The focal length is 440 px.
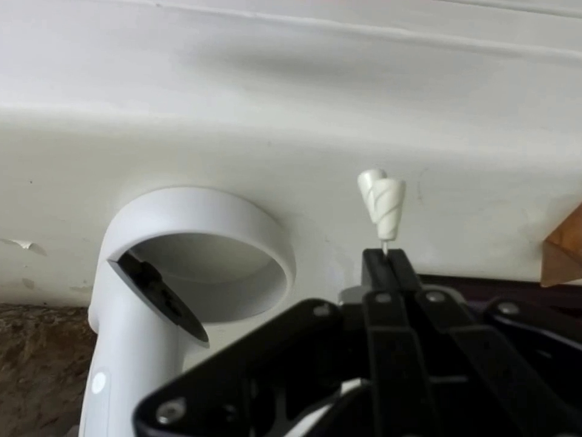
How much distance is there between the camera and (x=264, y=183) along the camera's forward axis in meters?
0.203

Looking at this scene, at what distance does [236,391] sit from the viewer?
3.57 inches

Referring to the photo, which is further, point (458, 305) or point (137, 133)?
point (137, 133)

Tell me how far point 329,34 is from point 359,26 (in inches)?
0.68

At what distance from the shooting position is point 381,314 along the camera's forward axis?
0.117 metres

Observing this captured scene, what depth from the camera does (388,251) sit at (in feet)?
0.529

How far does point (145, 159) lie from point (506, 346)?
0.507ft

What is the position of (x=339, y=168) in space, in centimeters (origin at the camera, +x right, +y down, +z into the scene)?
(2.1, -2.2, 19.6)

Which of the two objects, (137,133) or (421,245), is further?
(421,245)

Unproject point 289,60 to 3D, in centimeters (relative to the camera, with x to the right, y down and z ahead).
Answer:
(-0.1, -7.1, 20.2)

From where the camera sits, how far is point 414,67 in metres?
0.207

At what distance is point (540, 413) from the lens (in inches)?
2.89

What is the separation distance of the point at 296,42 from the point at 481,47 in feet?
0.304

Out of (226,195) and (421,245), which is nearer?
(226,195)

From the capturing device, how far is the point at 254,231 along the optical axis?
19.7 cm

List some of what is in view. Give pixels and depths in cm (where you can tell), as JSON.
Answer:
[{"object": "thin white cord", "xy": [385, 246]}, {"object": "dark tray", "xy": [480, 287], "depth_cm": 26.6}]

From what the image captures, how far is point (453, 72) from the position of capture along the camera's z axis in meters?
0.208

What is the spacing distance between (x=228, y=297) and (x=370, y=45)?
0.509 feet
